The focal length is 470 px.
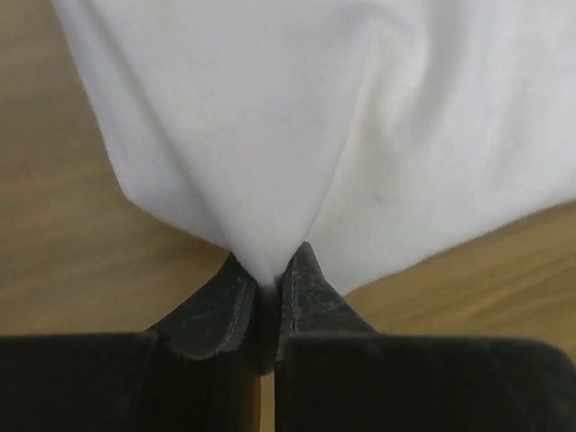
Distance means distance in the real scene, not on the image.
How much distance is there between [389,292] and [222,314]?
135 mm

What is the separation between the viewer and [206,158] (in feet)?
0.537

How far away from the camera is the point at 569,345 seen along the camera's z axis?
0.799ft

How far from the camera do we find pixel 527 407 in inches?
1.22

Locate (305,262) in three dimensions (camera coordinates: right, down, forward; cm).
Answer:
(0.5, 1.2, 11.8)

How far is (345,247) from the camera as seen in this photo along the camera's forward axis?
0.189 metres

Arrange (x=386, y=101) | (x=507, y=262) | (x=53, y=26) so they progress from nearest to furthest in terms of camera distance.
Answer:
(x=53, y=26), (x=386, y=101), (x=507, y=262)

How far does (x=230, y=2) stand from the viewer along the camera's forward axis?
14.9 cm

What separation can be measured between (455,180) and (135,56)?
5.04 inches

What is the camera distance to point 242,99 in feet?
0.527

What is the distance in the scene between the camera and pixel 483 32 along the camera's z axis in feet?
0.552

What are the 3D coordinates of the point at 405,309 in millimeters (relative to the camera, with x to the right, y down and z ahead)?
(53, 42, 213)

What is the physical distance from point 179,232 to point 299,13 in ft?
0.298

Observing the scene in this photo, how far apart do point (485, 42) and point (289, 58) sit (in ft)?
0.246

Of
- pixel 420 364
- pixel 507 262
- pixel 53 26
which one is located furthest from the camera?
pixel 507 262

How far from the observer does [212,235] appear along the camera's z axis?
7.01 inches

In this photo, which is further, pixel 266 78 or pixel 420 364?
pixel 266 78

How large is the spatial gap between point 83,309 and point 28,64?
0.301 ft

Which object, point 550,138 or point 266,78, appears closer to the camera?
point 266,78

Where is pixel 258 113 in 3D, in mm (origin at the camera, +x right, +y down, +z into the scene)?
(-10, -36, 163)

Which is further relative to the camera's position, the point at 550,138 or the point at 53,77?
the point at 550,138

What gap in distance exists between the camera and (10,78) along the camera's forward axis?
150 millimetres

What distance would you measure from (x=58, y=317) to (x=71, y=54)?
99mm
